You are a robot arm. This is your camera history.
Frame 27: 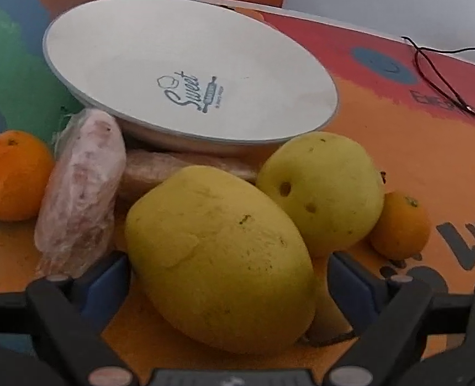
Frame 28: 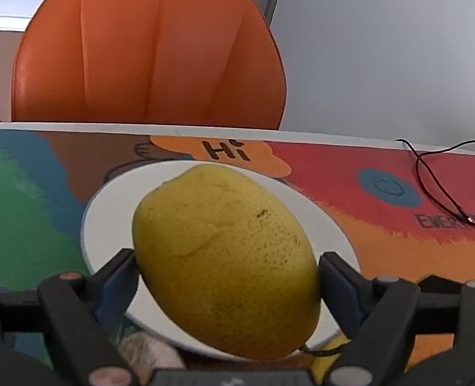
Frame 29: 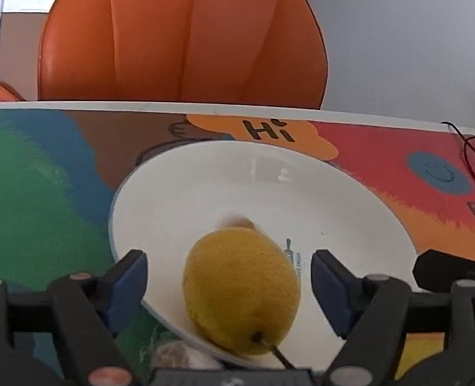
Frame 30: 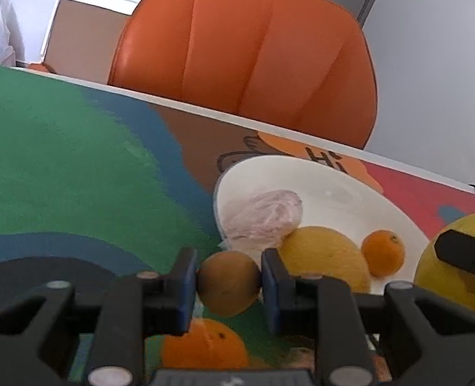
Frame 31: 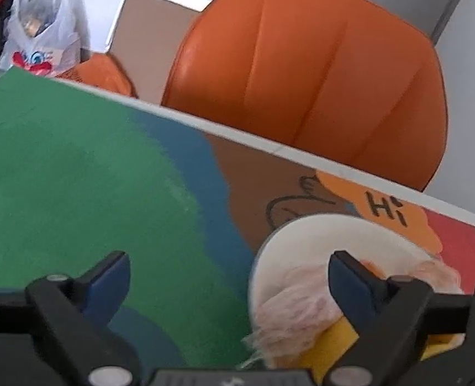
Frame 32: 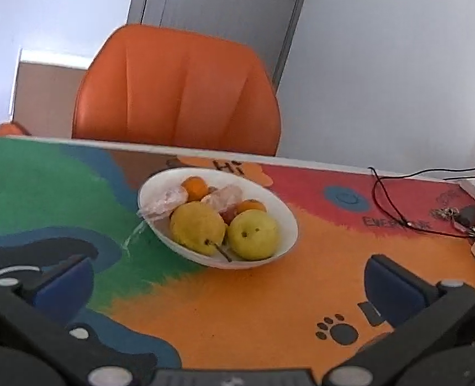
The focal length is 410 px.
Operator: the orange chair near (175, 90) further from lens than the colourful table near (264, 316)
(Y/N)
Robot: Y.
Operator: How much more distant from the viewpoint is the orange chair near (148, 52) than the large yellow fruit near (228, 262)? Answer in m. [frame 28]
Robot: 0.561
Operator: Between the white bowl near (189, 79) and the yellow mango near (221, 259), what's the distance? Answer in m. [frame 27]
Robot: 0.205
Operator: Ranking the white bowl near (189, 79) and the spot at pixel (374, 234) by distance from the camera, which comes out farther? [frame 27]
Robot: white bowl near (189, 79)
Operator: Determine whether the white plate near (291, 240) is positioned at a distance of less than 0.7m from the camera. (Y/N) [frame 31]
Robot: Y.
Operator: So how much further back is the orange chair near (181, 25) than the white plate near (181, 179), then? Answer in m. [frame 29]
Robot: 0.352
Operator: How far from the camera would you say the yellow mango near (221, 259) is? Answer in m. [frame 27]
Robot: 0.124
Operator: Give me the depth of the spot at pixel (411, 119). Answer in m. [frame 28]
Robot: 1.154
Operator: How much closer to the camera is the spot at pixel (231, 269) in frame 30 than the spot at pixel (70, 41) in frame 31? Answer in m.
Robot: 1.400
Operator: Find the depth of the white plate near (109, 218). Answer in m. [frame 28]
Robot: 0.284
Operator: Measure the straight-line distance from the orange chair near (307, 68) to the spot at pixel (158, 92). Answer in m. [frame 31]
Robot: 1.166
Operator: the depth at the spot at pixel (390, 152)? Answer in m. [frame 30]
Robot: 1.517
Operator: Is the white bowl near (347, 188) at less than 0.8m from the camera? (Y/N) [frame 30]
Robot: Y.
